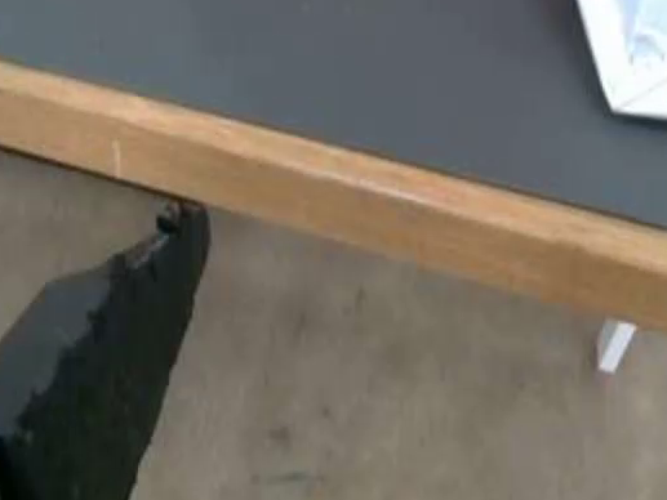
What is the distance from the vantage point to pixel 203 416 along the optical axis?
1.004m

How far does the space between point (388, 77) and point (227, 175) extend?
6.3 cm

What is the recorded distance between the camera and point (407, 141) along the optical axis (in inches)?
8.30

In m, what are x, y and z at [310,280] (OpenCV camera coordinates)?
(-0.035, 0.042, 1.151)

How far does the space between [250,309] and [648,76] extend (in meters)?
0.949

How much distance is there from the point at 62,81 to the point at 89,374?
0.159m

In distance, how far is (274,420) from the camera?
1005 millimetres

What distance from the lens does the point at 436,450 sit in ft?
3.239

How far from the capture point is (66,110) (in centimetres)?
22.2

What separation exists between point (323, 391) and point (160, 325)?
0.940m

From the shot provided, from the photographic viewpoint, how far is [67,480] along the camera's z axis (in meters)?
0.085

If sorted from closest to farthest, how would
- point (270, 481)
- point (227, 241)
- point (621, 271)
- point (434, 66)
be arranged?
point (621, 271) < point (434, 66) < point (270, 481) < point (227, 241)

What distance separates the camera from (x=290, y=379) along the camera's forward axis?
1.044 metres

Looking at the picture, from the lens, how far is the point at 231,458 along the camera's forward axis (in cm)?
97.2

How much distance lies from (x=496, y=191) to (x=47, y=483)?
0.496ft

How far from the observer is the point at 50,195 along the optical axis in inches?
48.31

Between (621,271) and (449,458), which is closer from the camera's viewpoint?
(621,271)

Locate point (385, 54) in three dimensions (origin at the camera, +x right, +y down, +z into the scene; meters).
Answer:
(0.020, -0.055, 0.237)

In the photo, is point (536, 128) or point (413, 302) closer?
point (536, 128)

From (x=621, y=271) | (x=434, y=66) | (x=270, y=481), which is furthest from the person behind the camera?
(x=270, y=481)

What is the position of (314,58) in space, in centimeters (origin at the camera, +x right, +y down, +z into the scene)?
(-0.6, -5.3, 23.5)

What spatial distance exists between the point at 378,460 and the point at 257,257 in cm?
36.8

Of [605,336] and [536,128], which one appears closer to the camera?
[536,128]
